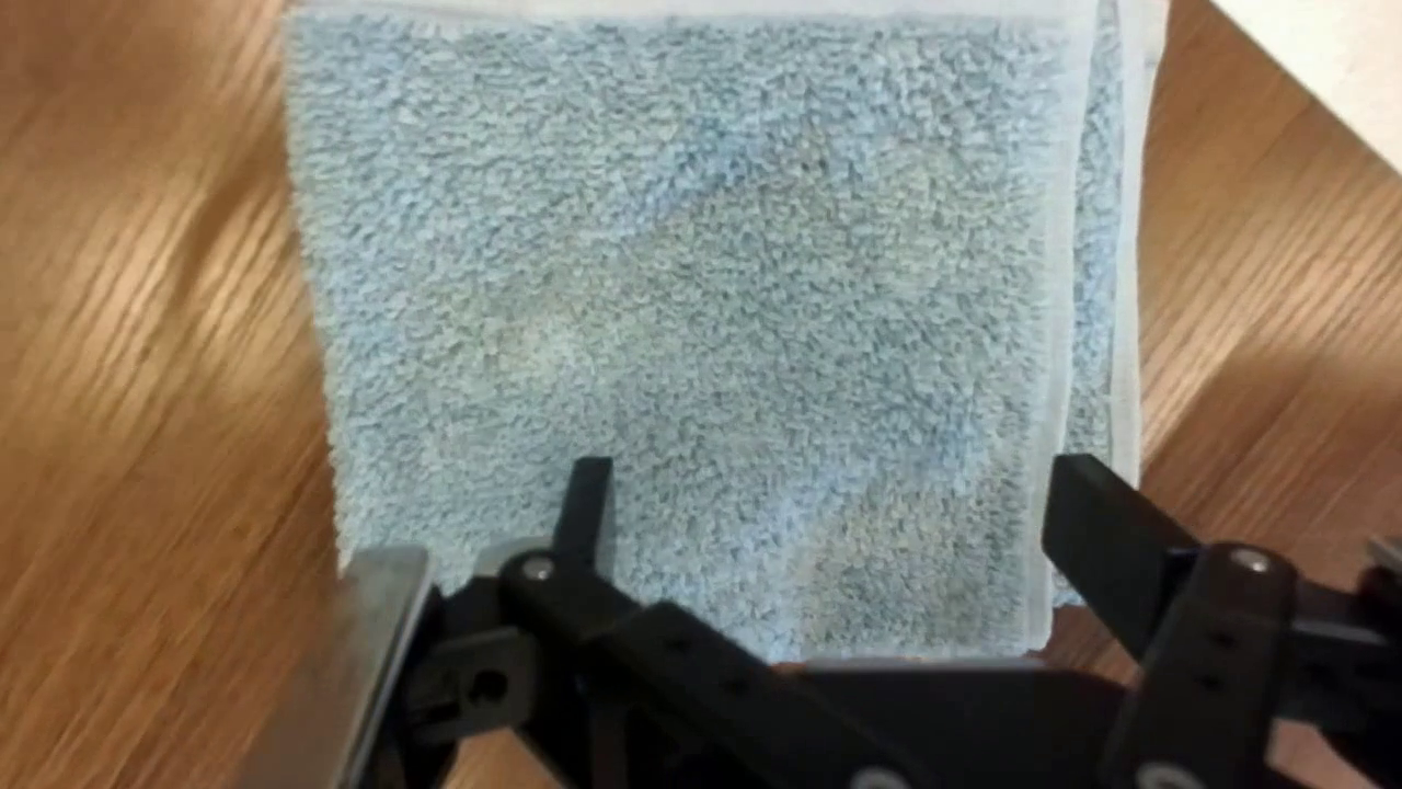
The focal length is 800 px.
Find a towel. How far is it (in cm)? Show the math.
Pixel: (701, 307)
Edges: (317, 329), (1071, 329)
Span in the image = 1071 - 317 = 754 px
Physical span ≈ 16.7 cm
Distance from the camera = focal length · physical span / span in the image = 800 · 16.7 / 754 = 17.7 cm
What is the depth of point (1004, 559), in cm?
19.6
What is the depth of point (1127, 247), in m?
0.189
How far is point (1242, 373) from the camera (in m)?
0.206
